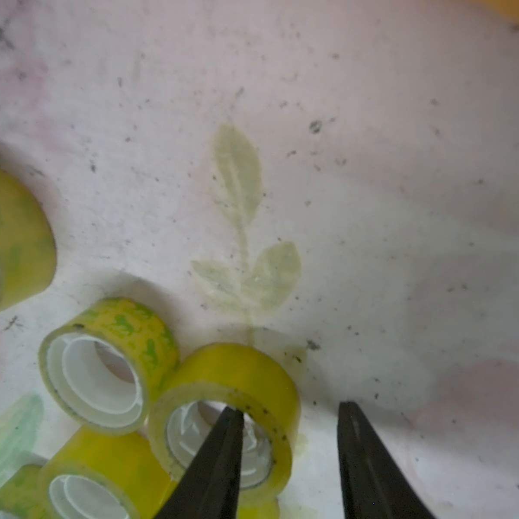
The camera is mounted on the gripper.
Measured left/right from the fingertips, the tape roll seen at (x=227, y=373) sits 2 centimeters left.
